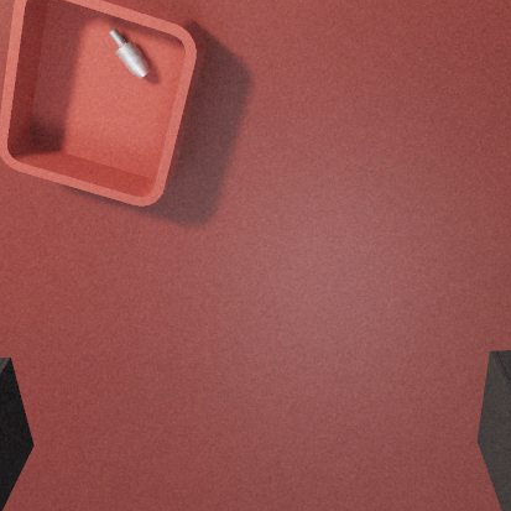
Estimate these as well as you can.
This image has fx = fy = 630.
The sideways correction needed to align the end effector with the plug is 87 millimeters left.
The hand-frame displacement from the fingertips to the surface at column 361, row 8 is 49 millimeters right, 42 millimeters up and 284 millimeters forward.
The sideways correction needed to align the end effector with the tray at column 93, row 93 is 116 millimeters left.
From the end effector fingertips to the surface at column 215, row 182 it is 295 millimeters.
